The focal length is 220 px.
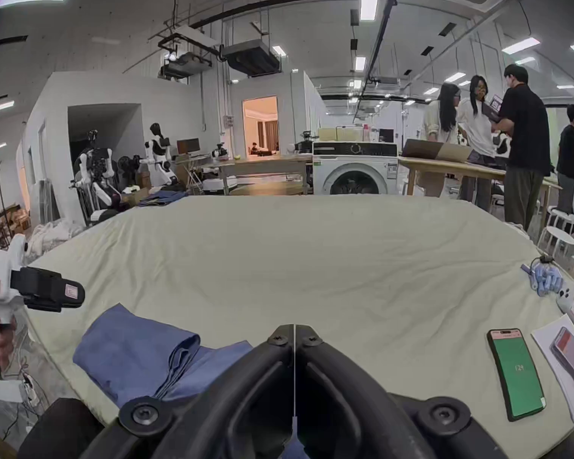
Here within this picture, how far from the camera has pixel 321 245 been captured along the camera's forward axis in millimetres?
558

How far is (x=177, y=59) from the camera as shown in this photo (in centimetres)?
385.2

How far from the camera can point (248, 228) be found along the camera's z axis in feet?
2.301

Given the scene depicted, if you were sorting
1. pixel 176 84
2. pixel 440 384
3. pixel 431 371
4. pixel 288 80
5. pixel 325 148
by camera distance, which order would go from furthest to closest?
pixel 288 80
pixel 176 84
pixel 325 148
pixel 431 371
pixel 440 384

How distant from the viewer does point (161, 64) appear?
13.608 ft

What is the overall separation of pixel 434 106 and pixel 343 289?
213.8 centimetres

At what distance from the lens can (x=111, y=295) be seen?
371mm

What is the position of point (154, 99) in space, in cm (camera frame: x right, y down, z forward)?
(-327.7, -319.8, 400.5)

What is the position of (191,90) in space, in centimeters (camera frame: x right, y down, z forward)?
(-283.4, -409.1, 507.6)

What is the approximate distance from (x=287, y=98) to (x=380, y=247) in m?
6.328

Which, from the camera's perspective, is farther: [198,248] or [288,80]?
[288,80]

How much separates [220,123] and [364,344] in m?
6.501

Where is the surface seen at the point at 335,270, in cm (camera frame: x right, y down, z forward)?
(10.2, 8.7, 44.2)

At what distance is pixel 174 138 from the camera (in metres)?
4.862

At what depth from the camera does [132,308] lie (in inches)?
13.37

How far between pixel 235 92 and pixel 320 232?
6842 mm

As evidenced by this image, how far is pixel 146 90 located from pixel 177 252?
18.259 feet

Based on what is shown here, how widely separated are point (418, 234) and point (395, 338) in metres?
0.413

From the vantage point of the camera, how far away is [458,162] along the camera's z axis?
4.436ft

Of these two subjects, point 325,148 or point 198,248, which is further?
point 325,148

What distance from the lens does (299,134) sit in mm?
5879

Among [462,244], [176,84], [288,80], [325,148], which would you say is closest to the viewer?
[462,244]

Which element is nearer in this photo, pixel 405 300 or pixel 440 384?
pixel 440 384
